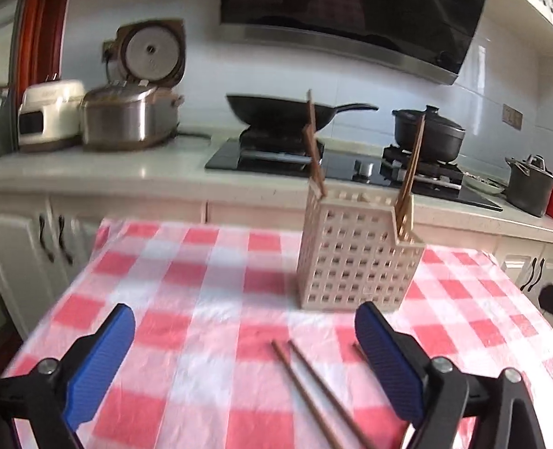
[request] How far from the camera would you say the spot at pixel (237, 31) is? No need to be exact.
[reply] 79 cm
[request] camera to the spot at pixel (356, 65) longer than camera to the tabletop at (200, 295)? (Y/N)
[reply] Y
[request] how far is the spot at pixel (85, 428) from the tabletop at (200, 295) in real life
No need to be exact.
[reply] 22 cm
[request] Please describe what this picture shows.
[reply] A robot gripper with blue pads reaches over a table with a red-and-white checkered covering, where a perforated beige holder and some sticks stand or lie in front of a kitchen counter with cookware and a stove.
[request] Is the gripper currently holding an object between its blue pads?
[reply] No, it is not.
